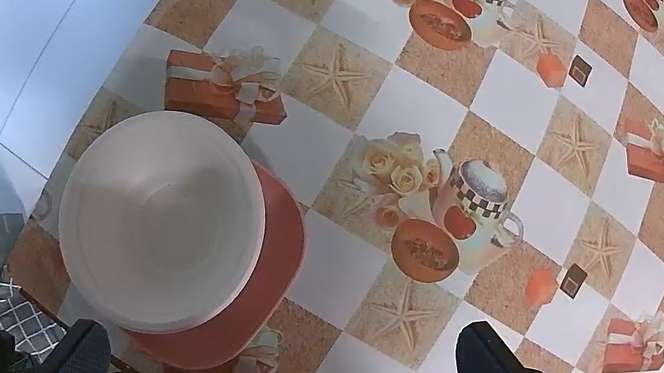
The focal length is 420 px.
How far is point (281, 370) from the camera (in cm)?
27.8
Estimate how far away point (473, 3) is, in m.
0.275
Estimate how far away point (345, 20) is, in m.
0.286
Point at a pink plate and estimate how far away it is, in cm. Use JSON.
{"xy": [211, 344], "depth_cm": 24.4}
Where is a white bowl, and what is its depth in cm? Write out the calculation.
Pixel: (162, 218)
Endpoints: (161, 111), (161, 333)
Size in pixels = 333 - 111 = 222 px
True size: about 12.4 cm
Distance from the camera = focal length * true size / size in pixels = 420 * 12.4 / 222 = 23.5 cm
